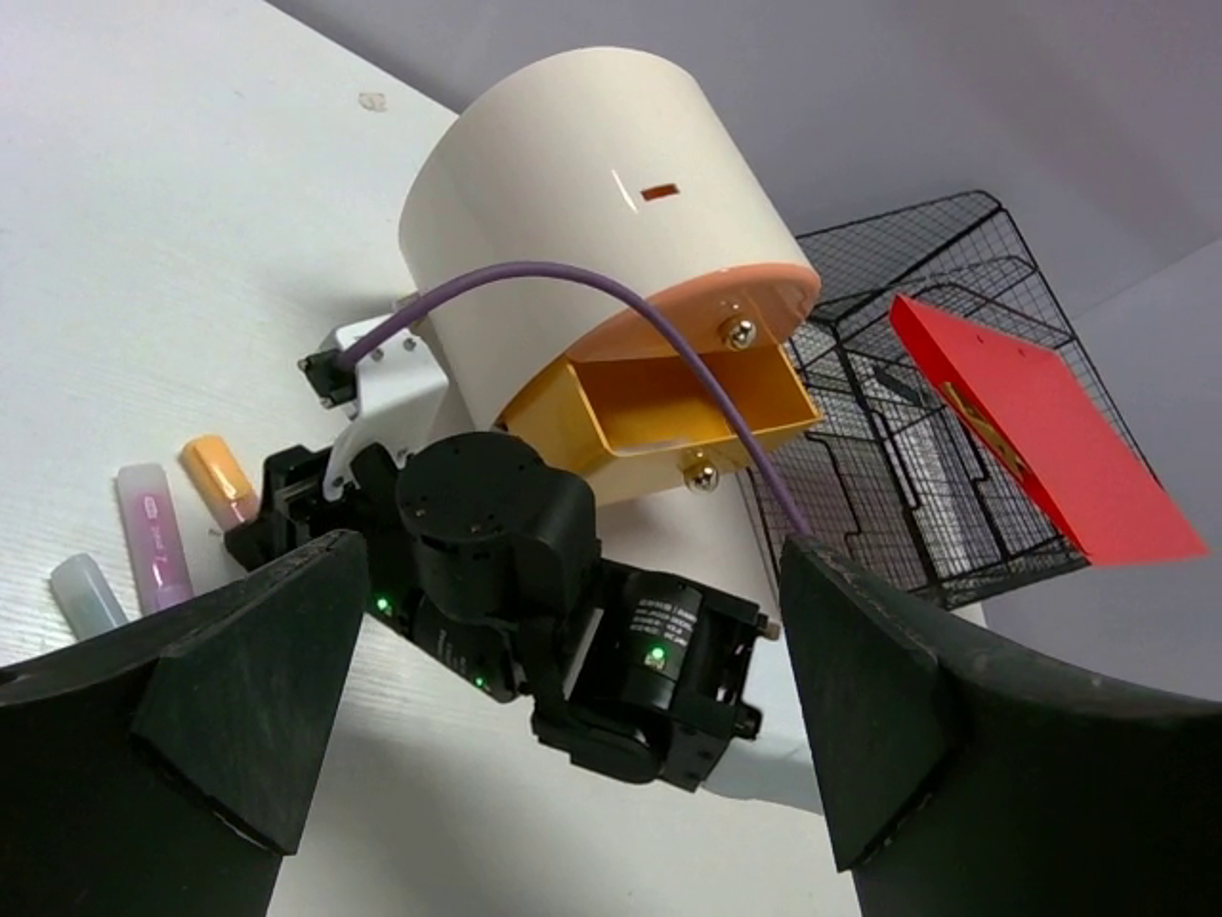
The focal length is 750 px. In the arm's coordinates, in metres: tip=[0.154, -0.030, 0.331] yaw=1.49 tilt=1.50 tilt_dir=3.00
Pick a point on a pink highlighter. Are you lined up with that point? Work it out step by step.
Pink highlighter: at (149, 526)
Going straight down, the gripper lands at: (194, 793)
Gap right in the picture ≈ -0.061 m
Gap up in the picture ≈ 0.125 m
Picture right, in the arm's axes = (cos(yaw), sin(yaw)) = (cos(1.49), sin(1.49)) = (0.081, 0.997)
Picture up, in the arm's axes = (-sin(yaw), cos(yaw)) = (-0.997, 0.081)
Move = gap right × picture right + gap up × picture up = -0.061 × (0.081, 0.997) + 0.125 × (-0.997, 0.081) = (-0.130, -0.051) m
Target = tip + move = (0.154, -0.030) + (-0.130, -0.051) = (0.024, -0.081) m
Length of the move = √((-0.130)² + (-0.051)²) = 0.140 m
Lined up (within 0.02 m)? 0.140 ≥ 0.02, so no
